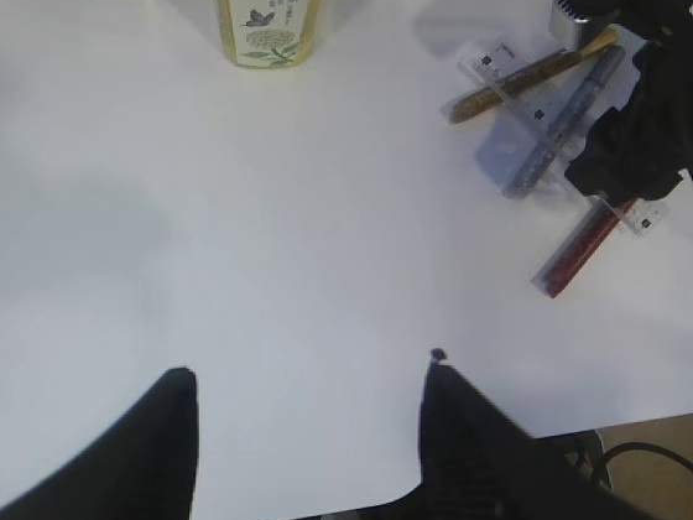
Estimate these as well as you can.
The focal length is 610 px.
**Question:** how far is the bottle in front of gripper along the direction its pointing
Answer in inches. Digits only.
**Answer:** 9.9

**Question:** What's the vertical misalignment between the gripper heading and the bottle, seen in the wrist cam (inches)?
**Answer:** up by 3.0

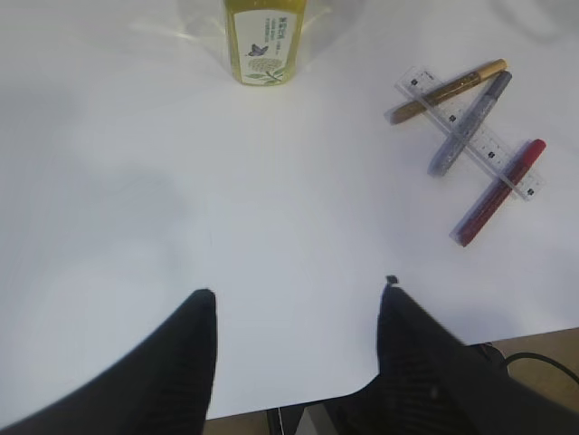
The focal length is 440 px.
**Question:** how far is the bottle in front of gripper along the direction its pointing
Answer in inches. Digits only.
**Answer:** 9.7

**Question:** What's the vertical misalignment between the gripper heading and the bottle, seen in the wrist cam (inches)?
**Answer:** up by 2.9

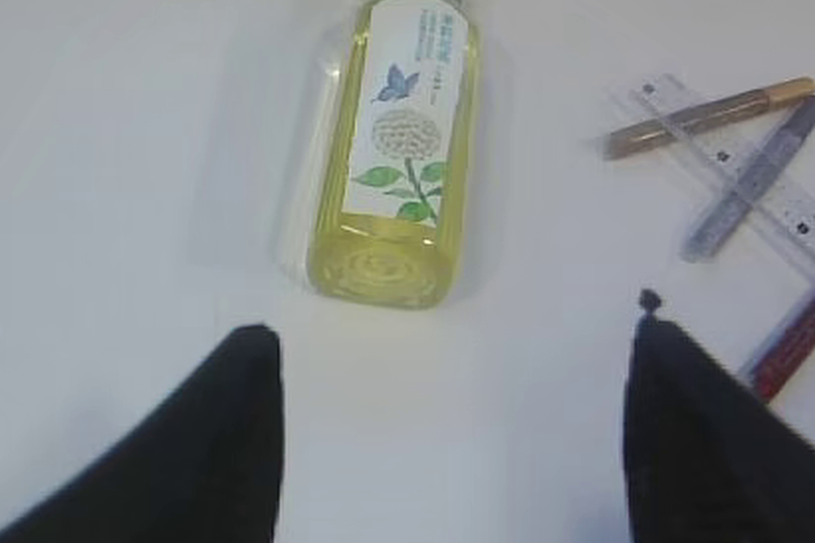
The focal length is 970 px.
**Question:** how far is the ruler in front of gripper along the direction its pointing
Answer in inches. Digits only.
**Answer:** 12.5

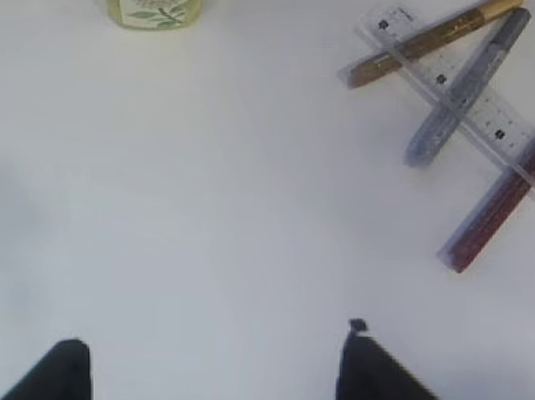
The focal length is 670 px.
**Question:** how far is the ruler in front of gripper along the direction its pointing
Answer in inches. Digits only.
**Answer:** 13.1

